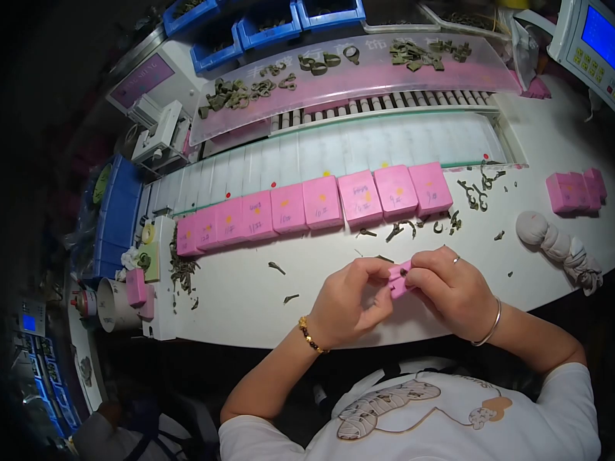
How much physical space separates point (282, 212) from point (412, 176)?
0.202m

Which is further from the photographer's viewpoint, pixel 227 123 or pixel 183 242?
pixel 183 242

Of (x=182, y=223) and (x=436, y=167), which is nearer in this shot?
(x=436, y=167)

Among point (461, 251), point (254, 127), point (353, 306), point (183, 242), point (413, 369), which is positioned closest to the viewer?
point (353, 306)

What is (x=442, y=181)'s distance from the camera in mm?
299

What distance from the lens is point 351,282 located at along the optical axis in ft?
0.773

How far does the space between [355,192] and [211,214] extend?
254mm

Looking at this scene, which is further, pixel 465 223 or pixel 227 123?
pixel 227 123

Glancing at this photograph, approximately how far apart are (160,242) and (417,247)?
476mm

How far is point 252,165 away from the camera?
431 mm

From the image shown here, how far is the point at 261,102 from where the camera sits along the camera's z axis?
34.7cm

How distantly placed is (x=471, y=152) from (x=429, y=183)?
12.7 cm

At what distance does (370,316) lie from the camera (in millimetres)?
243

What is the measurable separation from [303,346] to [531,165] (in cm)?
50.7

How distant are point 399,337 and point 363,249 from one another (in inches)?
5.58

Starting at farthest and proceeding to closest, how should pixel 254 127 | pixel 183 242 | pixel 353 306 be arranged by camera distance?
pixel 254 127 → pixel 183 242 → pixel 353 306

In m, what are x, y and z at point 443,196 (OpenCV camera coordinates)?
(0.193, -0.050, 0.293)

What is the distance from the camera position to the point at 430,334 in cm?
28.2

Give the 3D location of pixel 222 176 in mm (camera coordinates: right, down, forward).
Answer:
(-172, -107, 446)

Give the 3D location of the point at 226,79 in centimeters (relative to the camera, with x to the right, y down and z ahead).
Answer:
(-17.0, -30.1, 38.2)

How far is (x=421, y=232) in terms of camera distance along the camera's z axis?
322mm

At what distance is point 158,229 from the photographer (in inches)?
16.73

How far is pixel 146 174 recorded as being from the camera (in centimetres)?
58.1
